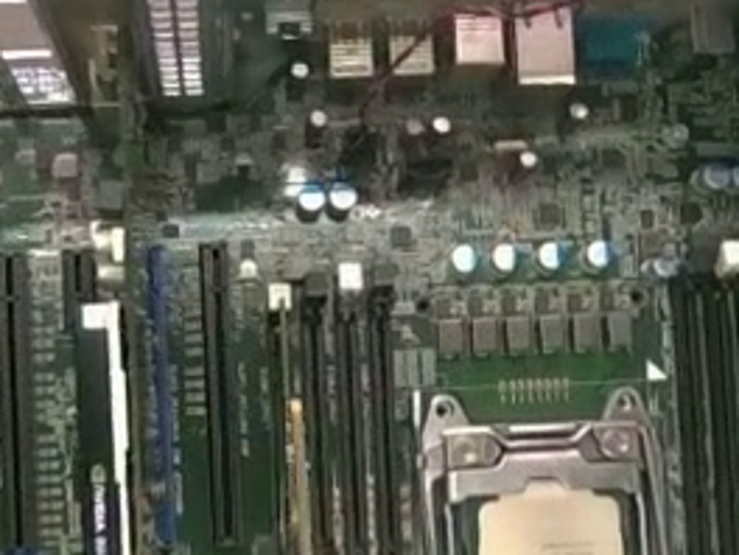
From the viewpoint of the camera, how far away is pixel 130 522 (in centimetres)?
25.4

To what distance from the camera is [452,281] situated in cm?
34.6

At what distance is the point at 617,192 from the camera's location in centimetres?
35.8

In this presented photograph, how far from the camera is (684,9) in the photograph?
348 millimetres

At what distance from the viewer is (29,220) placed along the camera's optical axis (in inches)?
13.14

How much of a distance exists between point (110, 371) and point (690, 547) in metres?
0.188

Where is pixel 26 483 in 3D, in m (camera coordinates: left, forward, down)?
(0.102, 0.317, 0.061)

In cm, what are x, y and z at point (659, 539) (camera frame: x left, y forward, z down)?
(-8.7, 33.7, 7.9)

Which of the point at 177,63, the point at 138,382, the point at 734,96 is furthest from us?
the point at 734,96

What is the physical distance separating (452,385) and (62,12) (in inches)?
6.16

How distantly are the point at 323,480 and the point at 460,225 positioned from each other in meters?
0.089

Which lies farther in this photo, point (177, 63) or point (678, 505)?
point (678, 505)

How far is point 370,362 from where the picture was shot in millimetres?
337

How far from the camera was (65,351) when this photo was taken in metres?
0.327

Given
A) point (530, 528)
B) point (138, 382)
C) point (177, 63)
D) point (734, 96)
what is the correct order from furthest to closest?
point (734, 96)
point (530, 528)
point (177, 63)
point (138, 382)

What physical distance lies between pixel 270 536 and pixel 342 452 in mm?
33

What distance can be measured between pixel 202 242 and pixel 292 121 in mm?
47

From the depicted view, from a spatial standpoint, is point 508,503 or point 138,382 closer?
point 138,382

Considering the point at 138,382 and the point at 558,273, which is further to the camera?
the point at 558,273

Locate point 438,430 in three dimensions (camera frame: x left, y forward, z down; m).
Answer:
(-0.020, 0.336, 0.047)

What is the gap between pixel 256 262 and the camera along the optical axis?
340mm

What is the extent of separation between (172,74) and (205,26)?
0.034 meters

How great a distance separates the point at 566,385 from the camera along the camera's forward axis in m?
0.345
